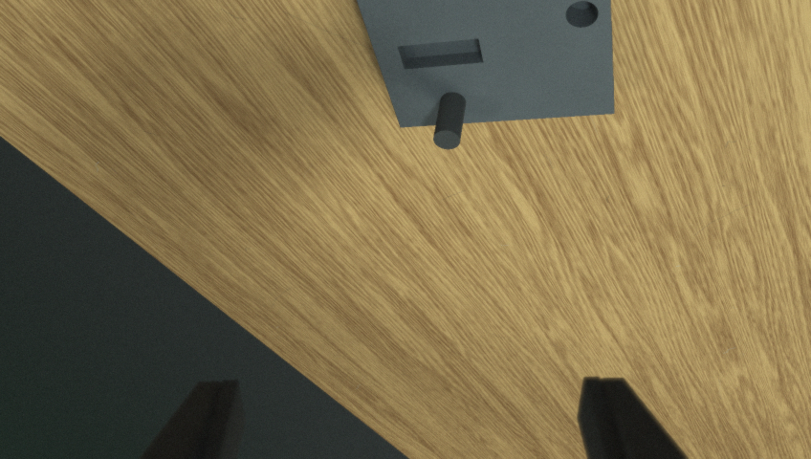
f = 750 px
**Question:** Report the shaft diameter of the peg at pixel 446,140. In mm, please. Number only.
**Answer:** 14

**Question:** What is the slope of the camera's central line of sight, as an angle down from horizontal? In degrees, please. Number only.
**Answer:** 36

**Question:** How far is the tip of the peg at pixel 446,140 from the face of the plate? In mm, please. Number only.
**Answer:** 28

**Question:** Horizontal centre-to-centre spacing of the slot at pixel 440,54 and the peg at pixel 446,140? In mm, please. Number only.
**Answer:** 32

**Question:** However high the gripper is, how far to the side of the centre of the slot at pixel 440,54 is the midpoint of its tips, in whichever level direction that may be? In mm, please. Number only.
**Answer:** 144

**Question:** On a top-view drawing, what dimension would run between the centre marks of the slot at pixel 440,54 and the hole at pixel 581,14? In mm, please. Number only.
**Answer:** 70

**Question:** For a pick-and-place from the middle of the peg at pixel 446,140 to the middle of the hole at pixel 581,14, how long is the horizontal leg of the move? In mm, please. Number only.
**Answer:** 83

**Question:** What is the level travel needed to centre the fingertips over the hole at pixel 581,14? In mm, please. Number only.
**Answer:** 119

